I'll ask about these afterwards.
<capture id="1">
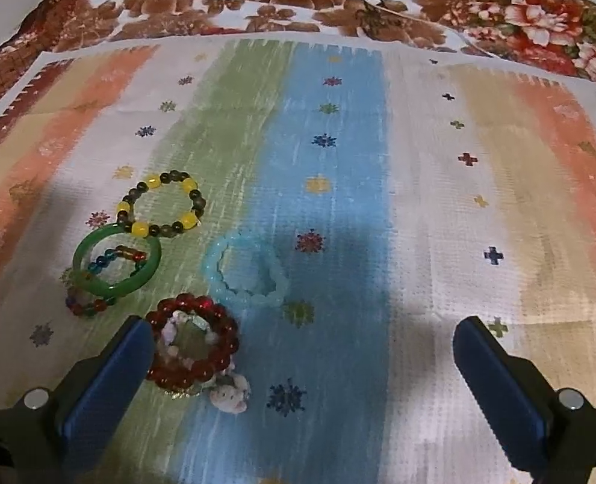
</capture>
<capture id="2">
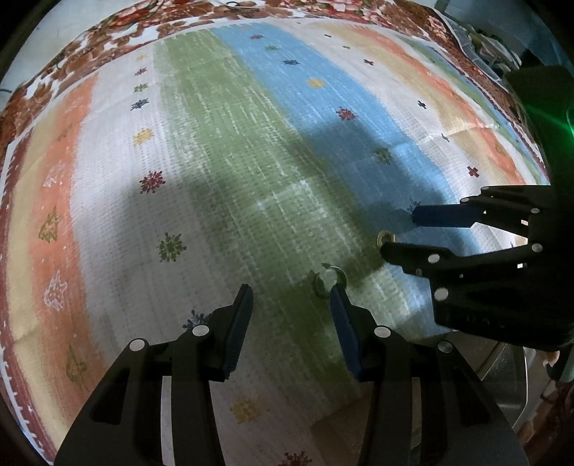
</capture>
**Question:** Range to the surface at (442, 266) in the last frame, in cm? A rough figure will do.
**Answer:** Roughly 9 centimetres.

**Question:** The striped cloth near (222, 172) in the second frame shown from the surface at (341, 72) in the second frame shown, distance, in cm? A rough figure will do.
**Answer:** Best guess: 22 centimetres.

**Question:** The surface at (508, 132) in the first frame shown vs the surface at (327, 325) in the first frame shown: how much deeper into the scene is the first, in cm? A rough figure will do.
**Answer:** 12 centimetres behind.

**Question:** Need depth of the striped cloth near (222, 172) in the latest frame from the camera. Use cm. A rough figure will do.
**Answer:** I'd estimate 15 centimetres.

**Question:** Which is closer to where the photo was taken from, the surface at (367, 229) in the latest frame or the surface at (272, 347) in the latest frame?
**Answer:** I'd say the surface at (272, 347) in the latest frame.

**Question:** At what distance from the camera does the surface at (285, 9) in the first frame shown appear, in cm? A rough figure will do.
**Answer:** Roughly 56 centimetres.

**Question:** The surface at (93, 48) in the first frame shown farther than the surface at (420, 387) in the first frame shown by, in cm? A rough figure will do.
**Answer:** Around 33 centimetres, I think.

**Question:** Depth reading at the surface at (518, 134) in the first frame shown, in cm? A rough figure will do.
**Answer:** Estimated at 35 centimetres.

